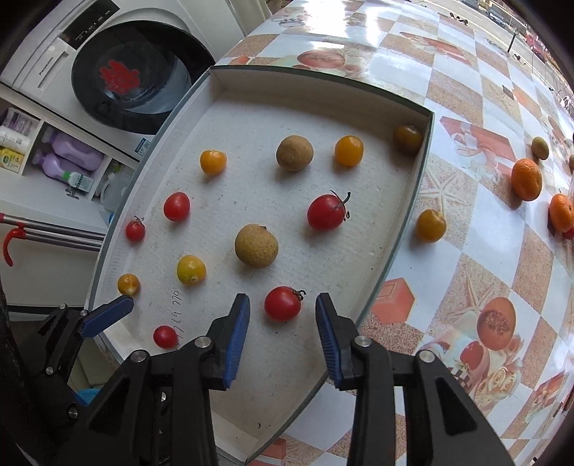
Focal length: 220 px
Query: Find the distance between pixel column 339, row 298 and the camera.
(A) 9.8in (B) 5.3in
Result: B
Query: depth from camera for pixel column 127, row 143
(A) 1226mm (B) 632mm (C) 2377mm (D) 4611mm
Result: B
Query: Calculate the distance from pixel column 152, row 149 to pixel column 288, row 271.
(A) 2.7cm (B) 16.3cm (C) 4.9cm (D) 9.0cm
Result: B
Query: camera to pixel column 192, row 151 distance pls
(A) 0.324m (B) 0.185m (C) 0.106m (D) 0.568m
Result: B
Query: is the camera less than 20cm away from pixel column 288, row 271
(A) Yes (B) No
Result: A
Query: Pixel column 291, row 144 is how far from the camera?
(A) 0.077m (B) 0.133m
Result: B
